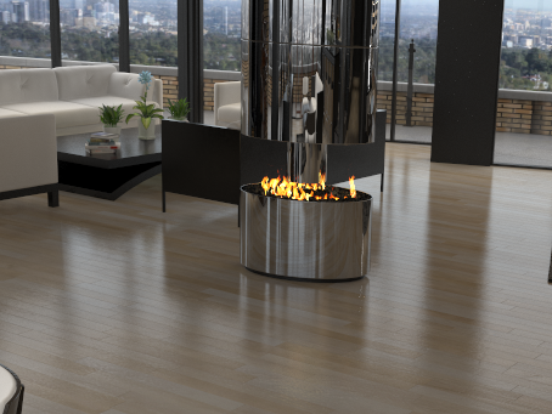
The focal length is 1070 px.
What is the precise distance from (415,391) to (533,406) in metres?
0.56

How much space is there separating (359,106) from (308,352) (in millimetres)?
1782

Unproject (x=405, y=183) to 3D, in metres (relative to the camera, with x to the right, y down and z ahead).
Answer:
(1.25, -0.22, 10.31)

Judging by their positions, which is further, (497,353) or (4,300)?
(4,300)

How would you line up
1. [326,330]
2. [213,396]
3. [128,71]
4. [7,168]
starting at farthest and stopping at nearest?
[128,71] → [7,168] → [326,330] → [213,396]

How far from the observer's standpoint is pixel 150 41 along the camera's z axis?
12975mm

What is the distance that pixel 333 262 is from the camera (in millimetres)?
6797

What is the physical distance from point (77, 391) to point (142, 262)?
230 cm

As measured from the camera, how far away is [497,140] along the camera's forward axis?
11465mm

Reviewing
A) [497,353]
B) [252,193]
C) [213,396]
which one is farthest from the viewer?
[252,193]

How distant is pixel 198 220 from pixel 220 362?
3241 millimetres

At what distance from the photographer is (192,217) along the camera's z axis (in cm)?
864

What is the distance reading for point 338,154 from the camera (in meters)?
9.24

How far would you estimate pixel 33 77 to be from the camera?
1128 cm

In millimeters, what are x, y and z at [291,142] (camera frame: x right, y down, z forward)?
(102, -404, 6882)

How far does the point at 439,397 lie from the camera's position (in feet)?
16.2

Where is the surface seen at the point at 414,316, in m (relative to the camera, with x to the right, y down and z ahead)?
(0.80, 0.64, 6.18)

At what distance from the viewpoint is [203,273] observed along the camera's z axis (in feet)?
23.0

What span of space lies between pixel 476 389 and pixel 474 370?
0.25 m

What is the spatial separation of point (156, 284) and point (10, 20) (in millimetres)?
5561

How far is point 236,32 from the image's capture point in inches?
524

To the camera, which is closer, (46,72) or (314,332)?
(314,332)

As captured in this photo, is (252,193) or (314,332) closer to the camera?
(314,332)
